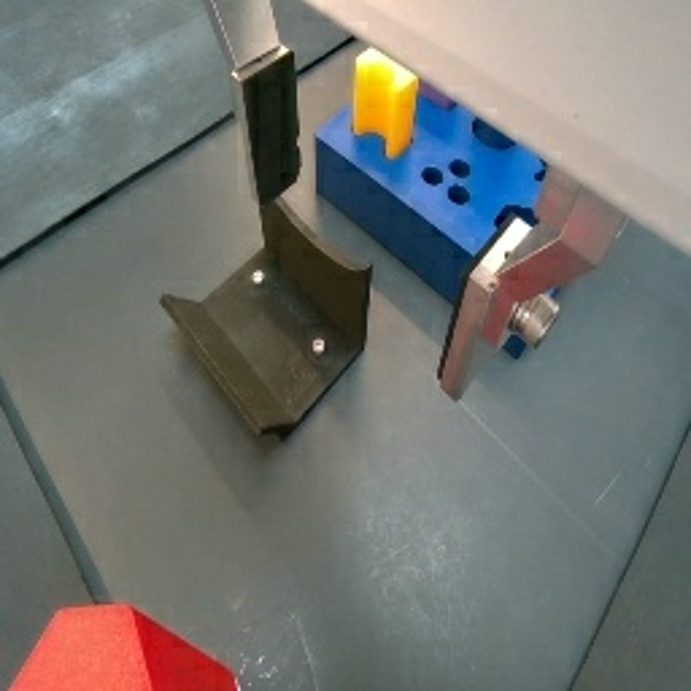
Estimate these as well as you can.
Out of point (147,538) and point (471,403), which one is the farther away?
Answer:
point (471,403)
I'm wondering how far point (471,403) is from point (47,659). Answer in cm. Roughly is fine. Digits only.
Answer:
28
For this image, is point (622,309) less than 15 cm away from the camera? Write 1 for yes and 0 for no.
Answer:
0
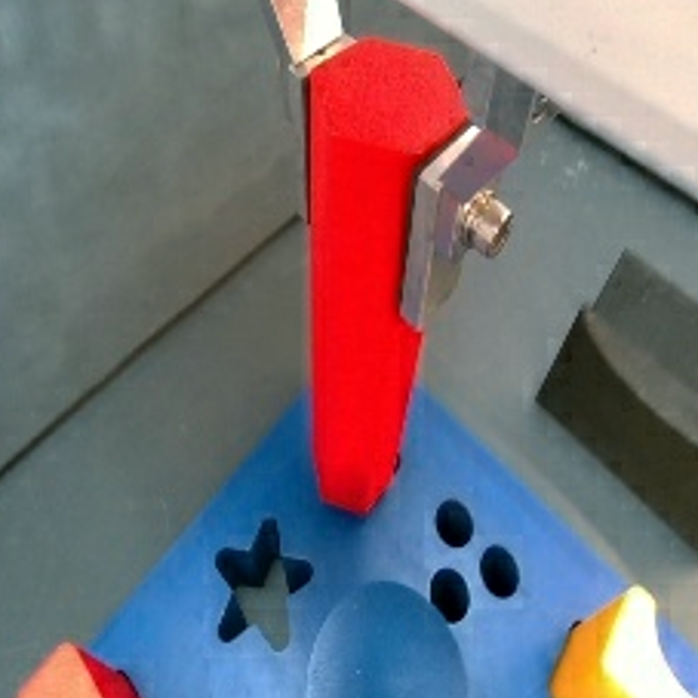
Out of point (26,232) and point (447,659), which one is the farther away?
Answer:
point (26,232)
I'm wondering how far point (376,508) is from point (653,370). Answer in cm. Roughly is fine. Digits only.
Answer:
23
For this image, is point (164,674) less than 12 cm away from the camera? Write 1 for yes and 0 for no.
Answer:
0
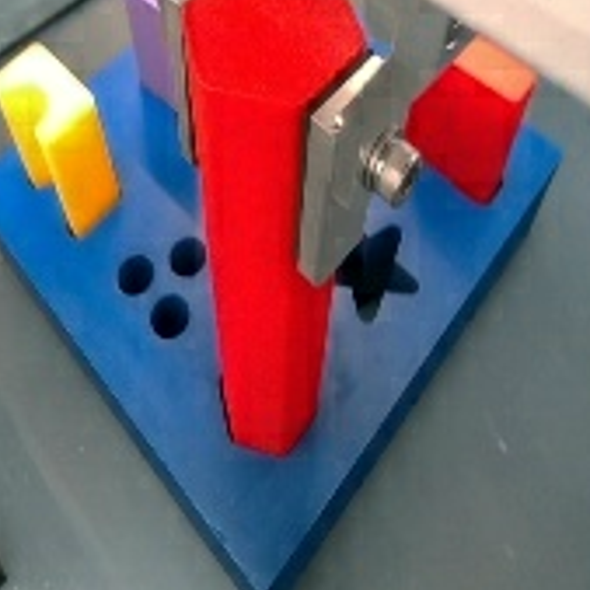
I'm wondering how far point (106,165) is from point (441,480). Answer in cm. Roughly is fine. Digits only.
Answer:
20
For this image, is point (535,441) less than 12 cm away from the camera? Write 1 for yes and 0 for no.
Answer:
0
